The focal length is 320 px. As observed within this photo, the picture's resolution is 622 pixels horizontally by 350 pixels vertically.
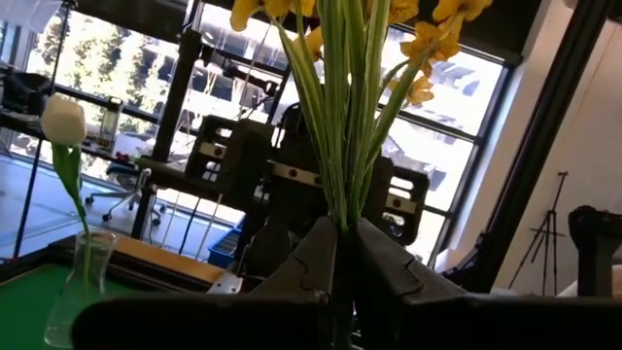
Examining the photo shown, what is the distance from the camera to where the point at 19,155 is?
9.975 ft

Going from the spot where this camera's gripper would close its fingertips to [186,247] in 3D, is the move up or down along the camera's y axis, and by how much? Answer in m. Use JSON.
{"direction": "down", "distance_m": 0.519}

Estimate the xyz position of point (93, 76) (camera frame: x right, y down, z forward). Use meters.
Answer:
(-2.092, -0.968, 2.958)

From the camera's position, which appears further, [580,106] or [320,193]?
[580,106]

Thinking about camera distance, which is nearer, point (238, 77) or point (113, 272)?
point (113, 272)

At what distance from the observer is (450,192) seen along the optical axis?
128.55 inches

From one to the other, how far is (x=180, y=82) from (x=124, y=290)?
1.947 ft

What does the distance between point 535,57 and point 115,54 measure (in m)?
3.828

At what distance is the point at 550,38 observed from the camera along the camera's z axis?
8.856ft

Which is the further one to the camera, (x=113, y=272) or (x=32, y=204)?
(x=32, y=204)

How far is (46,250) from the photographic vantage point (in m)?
0.545

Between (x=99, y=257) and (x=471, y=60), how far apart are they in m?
3.487

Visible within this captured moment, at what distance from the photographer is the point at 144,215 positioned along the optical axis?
208.7 cm

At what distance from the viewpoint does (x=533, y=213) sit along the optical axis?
2.846 m

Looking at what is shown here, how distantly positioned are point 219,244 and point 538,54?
122.16 inches

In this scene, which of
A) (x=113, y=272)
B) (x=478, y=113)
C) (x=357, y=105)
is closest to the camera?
(x=357, y=105)

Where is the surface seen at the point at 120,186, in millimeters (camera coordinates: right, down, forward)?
(-1809, 75, 2929)

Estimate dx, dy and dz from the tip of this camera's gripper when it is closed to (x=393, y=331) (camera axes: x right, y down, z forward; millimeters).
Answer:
(5, 11, -49)

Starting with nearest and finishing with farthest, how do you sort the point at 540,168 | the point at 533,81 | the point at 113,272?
1. the point at 540,168
2. the point at 113,272
3. the point at 533,81

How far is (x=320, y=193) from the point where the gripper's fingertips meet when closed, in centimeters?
13.3

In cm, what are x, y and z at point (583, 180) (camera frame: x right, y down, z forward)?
(235.9, 1.9, 272.4)

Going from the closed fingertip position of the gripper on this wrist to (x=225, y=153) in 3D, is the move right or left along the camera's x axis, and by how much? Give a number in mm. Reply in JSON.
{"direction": "left", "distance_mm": 73}

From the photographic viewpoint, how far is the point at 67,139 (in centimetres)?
29.5

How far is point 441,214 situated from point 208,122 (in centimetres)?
339.8

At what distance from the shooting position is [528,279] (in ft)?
9.655

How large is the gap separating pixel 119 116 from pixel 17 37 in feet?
7.008

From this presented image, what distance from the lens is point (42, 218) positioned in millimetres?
2265
